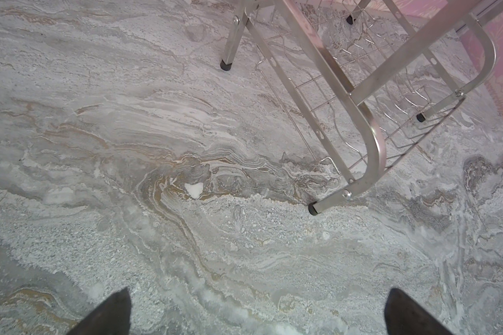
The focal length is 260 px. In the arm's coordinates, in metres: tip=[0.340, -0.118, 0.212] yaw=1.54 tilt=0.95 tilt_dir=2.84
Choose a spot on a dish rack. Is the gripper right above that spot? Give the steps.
Dish rack: pixel (327, 57)
Spot straight below the gripper: (185, 291)
Offset right in the image ≈ 0.088 m
Offset up in the image ≈ 0.180 m
Image right, in the arm's axes = (cos(yaw), sin(yaw)) = (cos(1.54), sin(1.54)) = (0.031, 1.000)
Image up, in the arm's axes = (-sin(yaw), cos(yaw)) = (-1.000, 0.031)
Move = offset right * image right + offset up * image up = 0.088 * (0.031, 1.000) + 0.180 * (-1.000, 0.031) = (-0.177, 0.094) m
Target = tip + move = (0.340, -0.118) + (-0.177, 0.094) = (0.163, -0.024) m
Length of the move = sqrt((-0.177)^2 + 0.094^2) = 0.200 m
Lined up (within 0.02 m)? 0.200 >= 0.02, so no
